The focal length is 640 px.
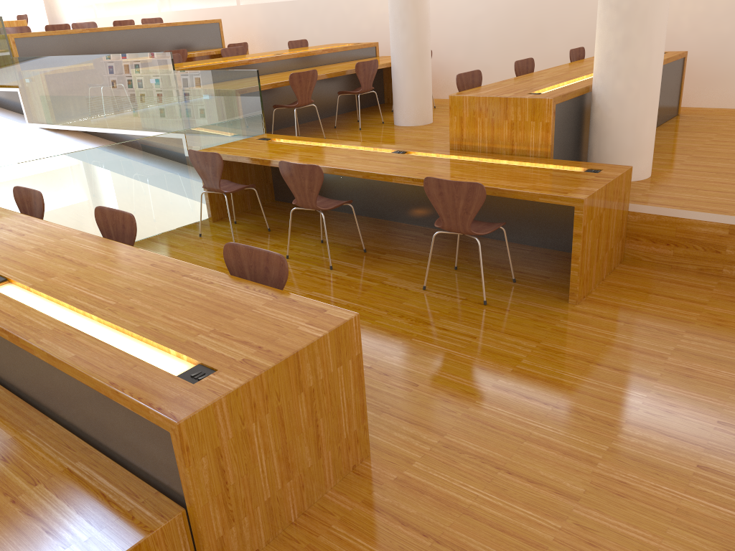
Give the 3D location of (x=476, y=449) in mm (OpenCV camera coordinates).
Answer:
(414, 663, 2424)

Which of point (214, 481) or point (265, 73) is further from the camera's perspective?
point (265, 73)

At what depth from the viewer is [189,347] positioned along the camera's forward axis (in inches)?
80.8

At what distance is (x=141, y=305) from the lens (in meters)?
2.39

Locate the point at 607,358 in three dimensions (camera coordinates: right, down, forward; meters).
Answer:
(1.12, 0.39, 2.96)

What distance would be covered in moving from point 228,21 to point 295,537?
10.2 metres

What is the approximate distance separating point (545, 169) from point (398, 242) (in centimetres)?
121

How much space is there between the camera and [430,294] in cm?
374

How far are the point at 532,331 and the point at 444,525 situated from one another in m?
1.42

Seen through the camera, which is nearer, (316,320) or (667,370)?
(316,320)

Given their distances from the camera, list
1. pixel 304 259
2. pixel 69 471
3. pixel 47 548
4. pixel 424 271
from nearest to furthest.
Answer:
pixel 47 548 < pixel 69 471 < pixel 424 271 < pixel 304 259

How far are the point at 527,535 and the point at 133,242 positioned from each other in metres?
2.33

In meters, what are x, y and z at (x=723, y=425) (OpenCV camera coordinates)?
(1.37, 0.58, 2.46)

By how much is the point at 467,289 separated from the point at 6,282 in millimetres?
2385

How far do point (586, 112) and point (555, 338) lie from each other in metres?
2.07

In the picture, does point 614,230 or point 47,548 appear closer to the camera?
point 47,548

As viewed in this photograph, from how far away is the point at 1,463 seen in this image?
2066mm

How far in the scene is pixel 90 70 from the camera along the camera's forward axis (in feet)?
22.2

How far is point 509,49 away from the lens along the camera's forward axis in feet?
25.7

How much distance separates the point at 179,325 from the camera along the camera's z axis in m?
2.21

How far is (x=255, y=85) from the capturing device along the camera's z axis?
5.55 meters

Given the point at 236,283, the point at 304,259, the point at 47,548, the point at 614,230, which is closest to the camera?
the point at 47,548

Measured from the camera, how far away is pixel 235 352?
2000 millimetres
